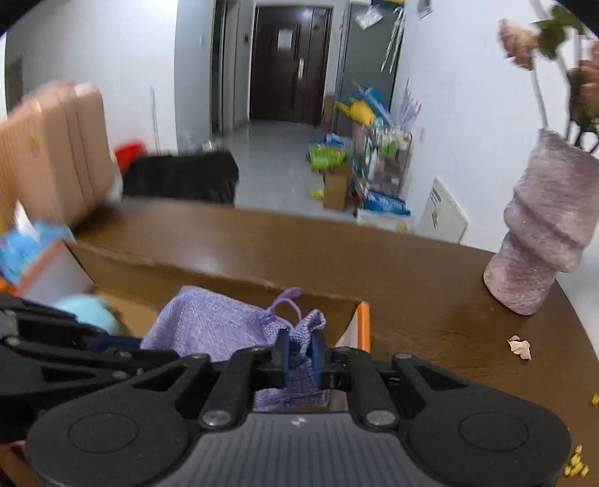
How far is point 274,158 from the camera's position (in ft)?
9.173

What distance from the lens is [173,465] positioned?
0.125ft

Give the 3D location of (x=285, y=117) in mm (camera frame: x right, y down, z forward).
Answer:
(-237, -2465, 4007)

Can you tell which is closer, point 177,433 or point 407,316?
point 177,433

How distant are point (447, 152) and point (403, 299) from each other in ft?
3.499

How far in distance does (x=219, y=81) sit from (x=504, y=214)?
12.034 feet

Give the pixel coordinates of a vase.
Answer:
(543, 247)

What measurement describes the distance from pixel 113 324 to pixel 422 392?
259 millimetres

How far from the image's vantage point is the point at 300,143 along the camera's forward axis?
328.1 centimetres

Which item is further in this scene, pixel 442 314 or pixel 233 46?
pixel 233 46

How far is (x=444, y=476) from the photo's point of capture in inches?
1.39

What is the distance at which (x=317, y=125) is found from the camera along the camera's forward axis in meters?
4.037

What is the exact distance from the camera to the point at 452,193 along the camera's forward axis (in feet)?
3.205

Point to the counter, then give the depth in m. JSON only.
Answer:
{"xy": [430, 299], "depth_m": 0.311}

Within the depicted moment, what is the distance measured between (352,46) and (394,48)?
399 mm

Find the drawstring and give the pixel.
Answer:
(286, 299)

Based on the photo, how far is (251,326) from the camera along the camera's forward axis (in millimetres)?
158

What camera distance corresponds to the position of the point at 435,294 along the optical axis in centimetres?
31.9

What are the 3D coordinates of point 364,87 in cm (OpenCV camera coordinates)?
(60.7, -173.8, 218.2)

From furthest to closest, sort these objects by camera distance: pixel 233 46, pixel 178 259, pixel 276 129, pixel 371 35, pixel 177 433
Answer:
pixel 276 129
pixel 233 46
pixel 371 35
pixel 178 259
pixel 177 433
